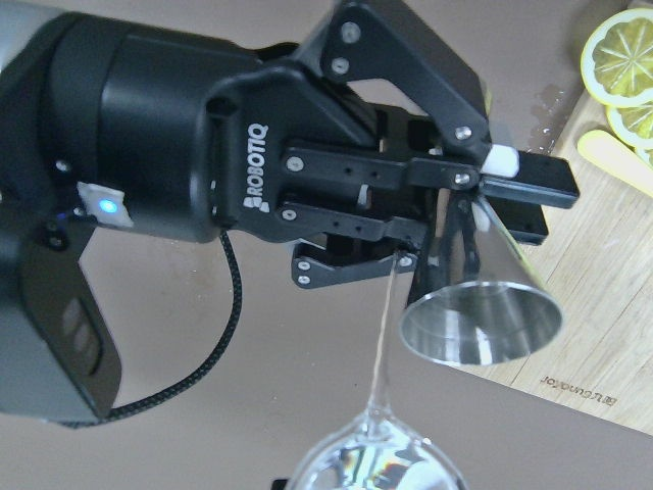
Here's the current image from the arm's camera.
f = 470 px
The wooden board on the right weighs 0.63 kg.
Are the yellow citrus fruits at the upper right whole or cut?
The citrus fruits are cut, with their insides showing.
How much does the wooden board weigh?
0.63 kg
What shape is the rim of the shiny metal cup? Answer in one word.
Round
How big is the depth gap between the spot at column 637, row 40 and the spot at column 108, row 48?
approximately 6.1 inches
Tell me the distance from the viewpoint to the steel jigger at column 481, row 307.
approximately 6.4 inches
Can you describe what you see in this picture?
A black Robotiq gripper holds a tilted steel jigger above a brown surface, with a clear glass below and cut lemons on a wooden board to the right.
